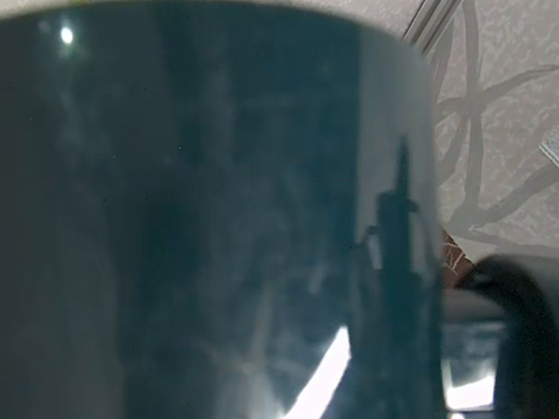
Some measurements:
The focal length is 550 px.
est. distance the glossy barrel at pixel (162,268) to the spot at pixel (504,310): 4.6 centimeters
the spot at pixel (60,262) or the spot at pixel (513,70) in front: the spot at pixel (60,262)
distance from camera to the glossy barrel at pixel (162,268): 4.7 centimeters
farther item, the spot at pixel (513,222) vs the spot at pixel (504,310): the spot at pixel (513,222)
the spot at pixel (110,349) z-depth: 4.6 centimeters
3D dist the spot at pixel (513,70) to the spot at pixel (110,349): 83.2 centimeters
